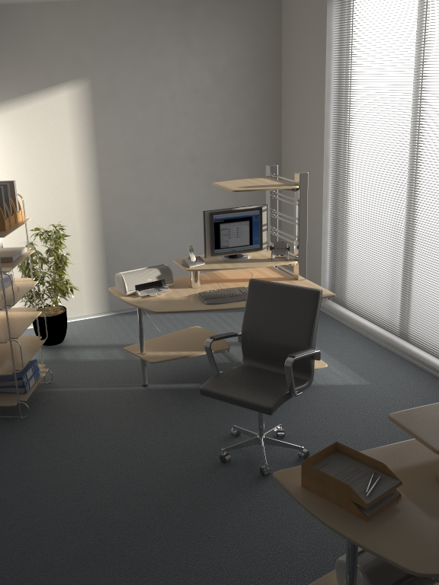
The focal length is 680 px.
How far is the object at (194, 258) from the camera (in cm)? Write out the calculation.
Edge pixels: (188, 245), (204, 264)
Actual size ≈ 19.2 cm
Size in pixels = √((204 - 188)² + (264 - 245)²) = 25 px
Depth = focal length · actual size / size in pixels = 680 · 19.2 / 25 = 522.2 cm
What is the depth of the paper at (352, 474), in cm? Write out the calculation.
Edge pixels: (319, 461), (386, 493)
Actual size ≈ 29.7 cm
Size in pixels = √((386 - 319)² + (493 - 461)²) = 74 px
Depth = focal length · actual size / size in pixels = 680 · 29.7 / 74 = 272.9 cm
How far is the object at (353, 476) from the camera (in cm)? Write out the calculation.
Edge pixels: (307, 458), (386, 494)
Actual size ≈ 34.6 cm
Size in pixels = √((386 - 307)² + (494 - 458)²) = 87 px
Depth = focal length · actual size / size in pixels = 680 · 34.6 / 87 = 270.4 cm
